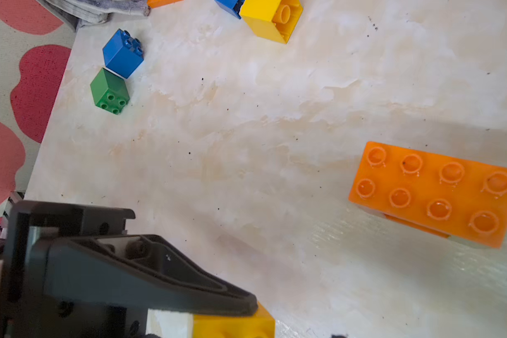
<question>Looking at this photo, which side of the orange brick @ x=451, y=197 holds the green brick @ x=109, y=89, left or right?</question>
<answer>left</answer>
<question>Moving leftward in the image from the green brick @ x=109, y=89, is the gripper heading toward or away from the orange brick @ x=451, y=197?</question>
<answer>away from</answer>
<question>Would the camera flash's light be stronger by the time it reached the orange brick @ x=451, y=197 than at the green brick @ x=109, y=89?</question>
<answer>yes</answer>
